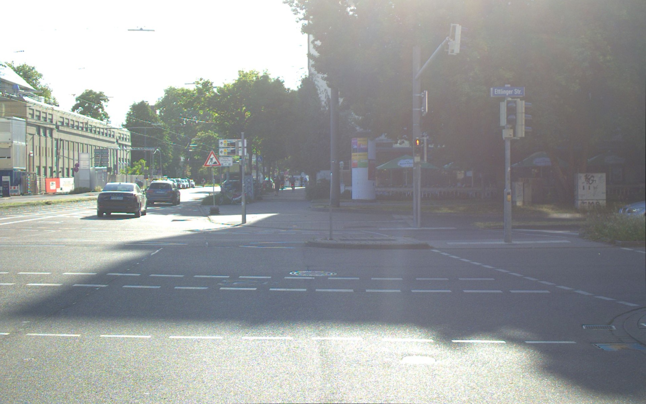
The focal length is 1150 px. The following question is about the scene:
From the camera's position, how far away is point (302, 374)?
9.52 metres

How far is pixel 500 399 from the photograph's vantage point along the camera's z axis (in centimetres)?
850

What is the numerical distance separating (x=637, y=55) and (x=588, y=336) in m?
32.1

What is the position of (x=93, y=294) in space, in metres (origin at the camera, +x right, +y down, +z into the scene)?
(-3.06, 1.28, 15.53)

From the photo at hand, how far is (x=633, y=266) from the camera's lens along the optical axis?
66.4ft

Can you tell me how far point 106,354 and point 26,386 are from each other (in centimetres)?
179

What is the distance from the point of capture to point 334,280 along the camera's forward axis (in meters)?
18.0

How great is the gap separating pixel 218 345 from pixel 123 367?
1539mm

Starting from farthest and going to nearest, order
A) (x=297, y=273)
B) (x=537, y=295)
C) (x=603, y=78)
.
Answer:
(x=603, y=78) → (x=297, y=273) → (x=537, y=295)

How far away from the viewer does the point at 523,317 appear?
1376 centimetres

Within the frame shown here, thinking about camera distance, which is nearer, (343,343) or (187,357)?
(187,357)

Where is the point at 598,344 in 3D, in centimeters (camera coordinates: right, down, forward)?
(277, 145, 1152)

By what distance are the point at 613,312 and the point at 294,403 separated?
7094mm

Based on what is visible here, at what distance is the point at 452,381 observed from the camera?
9.27 metres

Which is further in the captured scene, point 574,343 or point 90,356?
point 574,343

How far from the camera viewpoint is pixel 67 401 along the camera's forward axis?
8.20 m

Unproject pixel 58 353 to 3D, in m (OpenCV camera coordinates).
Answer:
(-2.34, 1.37, 10.27)

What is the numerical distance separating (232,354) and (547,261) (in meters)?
11.9

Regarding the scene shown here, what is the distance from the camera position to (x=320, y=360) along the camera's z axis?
33.6 ft

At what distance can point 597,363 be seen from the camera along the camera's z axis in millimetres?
10269

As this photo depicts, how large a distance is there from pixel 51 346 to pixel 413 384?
11.7ft

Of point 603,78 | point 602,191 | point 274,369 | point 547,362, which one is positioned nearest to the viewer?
point 274,369

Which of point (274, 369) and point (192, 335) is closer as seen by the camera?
point (274, 369)
